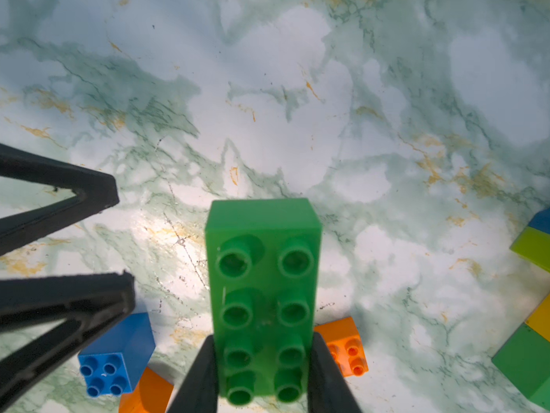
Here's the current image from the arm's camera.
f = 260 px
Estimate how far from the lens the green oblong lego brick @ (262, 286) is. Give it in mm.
76
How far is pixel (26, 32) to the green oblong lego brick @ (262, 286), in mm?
211
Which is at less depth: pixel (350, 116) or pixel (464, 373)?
pixel (350, 116)
